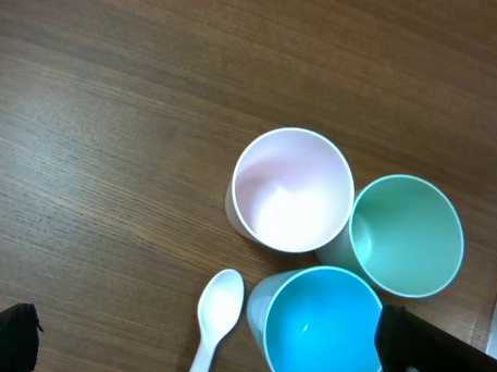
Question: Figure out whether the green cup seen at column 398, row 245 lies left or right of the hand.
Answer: Right.

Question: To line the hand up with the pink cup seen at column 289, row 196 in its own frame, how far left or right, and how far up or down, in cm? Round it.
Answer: 7 centimetres to the right / 5 centimetres down.

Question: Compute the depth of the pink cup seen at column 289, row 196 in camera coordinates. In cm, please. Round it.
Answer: 29 centimetres.

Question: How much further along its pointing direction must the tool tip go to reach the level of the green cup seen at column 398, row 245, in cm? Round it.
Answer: 15 centimetres.

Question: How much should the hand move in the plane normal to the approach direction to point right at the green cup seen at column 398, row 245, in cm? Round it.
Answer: 14 centimetres to the right / 8 centimetres down.

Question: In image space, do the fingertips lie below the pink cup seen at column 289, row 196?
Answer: Yes.

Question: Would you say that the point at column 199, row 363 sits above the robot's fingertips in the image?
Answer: No.

